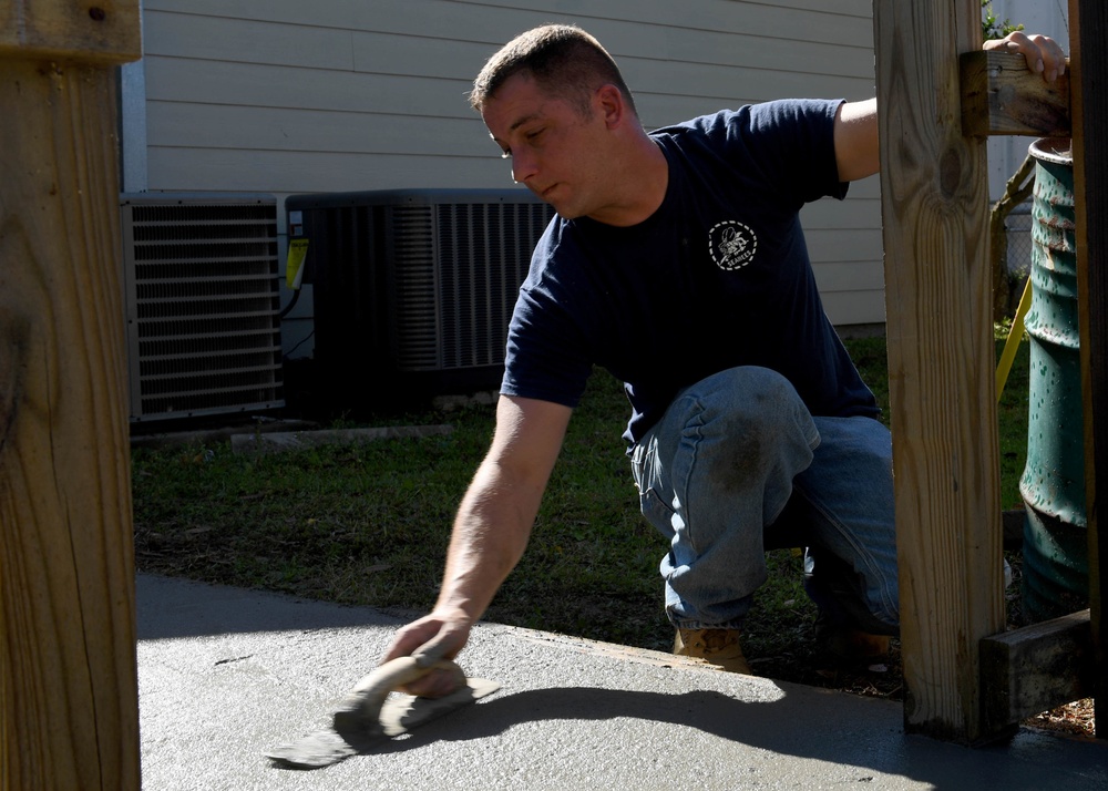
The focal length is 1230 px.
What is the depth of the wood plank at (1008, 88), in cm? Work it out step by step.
Opposite edges: (960, 94), (1070, 94)
Physical span ≈ 16.6 cm
Apparent span = 1070 − 960 = 110 px
Depth = focal length × physical span / apparent span = 1230 × 16.6 / 110 = 185.6 cm
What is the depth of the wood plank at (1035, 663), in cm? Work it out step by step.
Opposite edges: (980, 688), (1092, 657)
Physical span ≈ 18.2 cm
Apparent span = √((1092 − 980)² + (688 − 657)²) = 116 px
Depth = focal length × physical span / apparent span = 1230 × 18.2 / 116 = 193.0 cm
